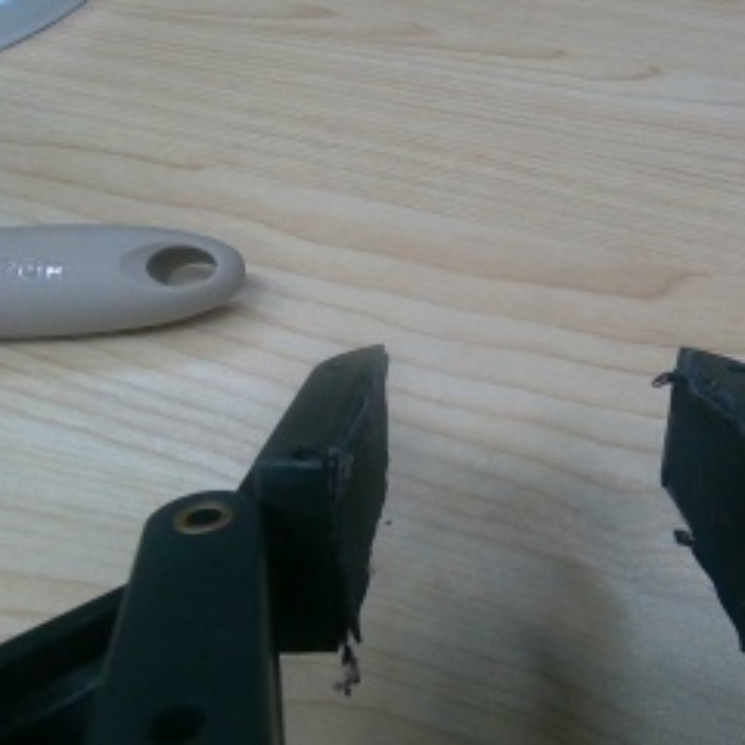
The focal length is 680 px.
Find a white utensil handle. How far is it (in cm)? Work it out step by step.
Location: (10, 284)
Edge pixels: (24, 228), (24, 336)
Apparent span = 336 - 228 = 108 px
True span ≈ 2.3 cm
Distance = focal length * true span / apparent span = 680 * 2.3 / 108 = 14.5 cm
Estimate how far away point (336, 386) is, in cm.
8.9
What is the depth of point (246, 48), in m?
0.223
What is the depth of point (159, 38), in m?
0.225
